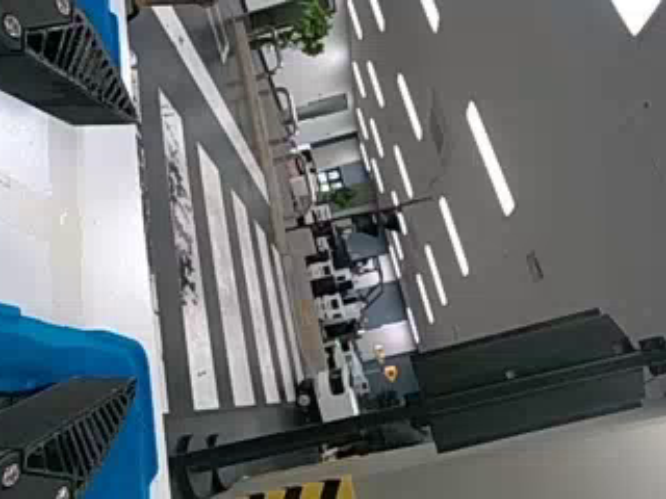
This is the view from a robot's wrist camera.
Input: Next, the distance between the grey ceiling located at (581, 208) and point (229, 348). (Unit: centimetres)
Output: ~273.9 cm.
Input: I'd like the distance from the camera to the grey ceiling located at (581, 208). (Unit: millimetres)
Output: ~3301 mm.
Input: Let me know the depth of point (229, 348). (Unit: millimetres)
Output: ~3396 mm.
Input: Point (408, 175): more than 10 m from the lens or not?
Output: No.
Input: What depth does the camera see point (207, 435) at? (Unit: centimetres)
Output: ~257.2 cm.
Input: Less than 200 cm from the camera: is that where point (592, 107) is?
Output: No.
